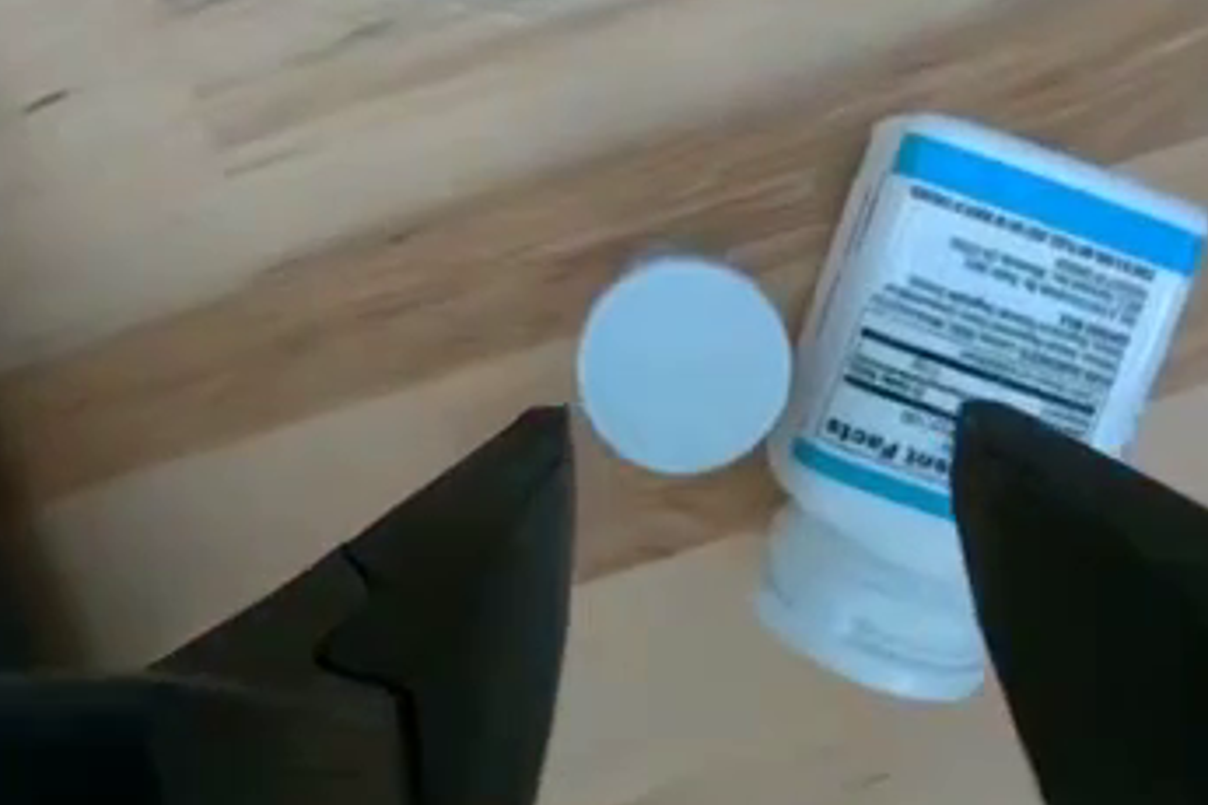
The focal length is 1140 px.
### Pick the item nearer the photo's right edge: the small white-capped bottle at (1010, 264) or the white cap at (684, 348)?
The small white-capped bottle

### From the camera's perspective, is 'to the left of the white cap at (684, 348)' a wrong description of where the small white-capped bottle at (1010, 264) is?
Yes

